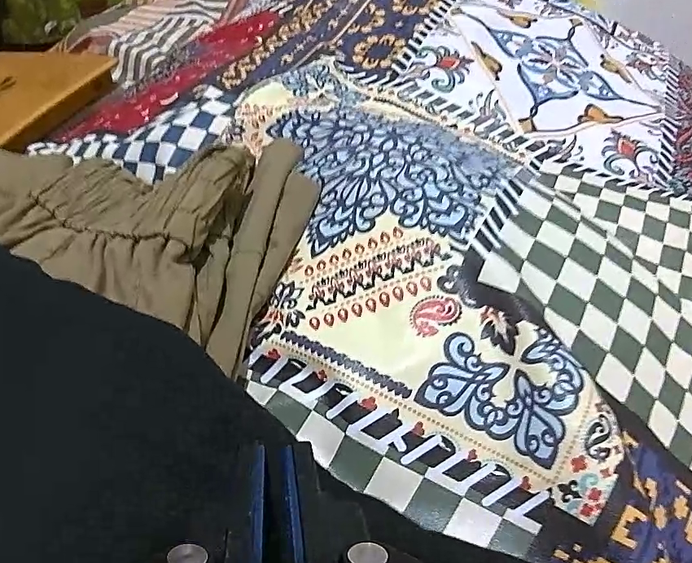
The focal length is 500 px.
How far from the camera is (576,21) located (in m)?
0.407

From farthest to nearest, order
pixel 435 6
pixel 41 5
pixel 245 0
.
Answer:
pixel 41 5 > pixel 245 0 > pixel 435 6

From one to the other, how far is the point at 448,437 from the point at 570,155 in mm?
242

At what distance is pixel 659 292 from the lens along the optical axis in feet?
0.656

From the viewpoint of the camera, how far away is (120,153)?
31.7 centimetres

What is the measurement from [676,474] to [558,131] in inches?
9.76

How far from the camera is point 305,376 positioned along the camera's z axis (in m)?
0.173

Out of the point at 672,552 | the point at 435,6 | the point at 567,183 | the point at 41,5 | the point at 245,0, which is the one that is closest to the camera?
the point at 672,552

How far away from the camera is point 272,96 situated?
0.996 feet

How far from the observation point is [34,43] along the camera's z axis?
1.255m

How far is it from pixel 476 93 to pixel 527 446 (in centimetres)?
26.8

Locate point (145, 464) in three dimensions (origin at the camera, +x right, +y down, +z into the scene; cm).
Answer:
(-5.3, 4.9, 12.1)

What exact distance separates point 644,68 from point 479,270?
36.0cm

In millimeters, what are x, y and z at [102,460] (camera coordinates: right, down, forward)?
(-66, 49, 120)

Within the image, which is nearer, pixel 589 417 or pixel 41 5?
pixel 589 417

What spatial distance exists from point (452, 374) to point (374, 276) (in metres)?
0.047

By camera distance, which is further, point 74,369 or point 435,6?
point 435,6

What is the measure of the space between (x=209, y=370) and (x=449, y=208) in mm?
113

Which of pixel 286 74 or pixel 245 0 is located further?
pixel 245 0

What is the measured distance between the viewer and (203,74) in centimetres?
38.7

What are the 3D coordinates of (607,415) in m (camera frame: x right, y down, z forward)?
(0.089, 0.041, 0.148)

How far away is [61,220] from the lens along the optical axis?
0.790 ft

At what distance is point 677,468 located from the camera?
15.5cm
